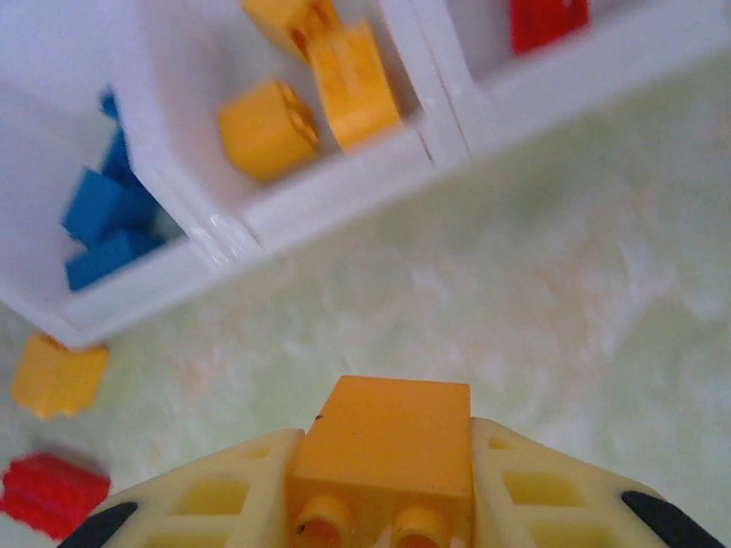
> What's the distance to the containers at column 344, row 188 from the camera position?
I'd say 20.0 cm.
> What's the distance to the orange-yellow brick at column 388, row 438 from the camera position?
I'd say 8.3 cm.
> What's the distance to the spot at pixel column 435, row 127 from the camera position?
I'd say 18.3 cm.
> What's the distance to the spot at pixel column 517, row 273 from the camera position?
I'd say 20.9 cm.
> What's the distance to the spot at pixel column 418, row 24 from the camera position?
I'd say 15.8 cm.
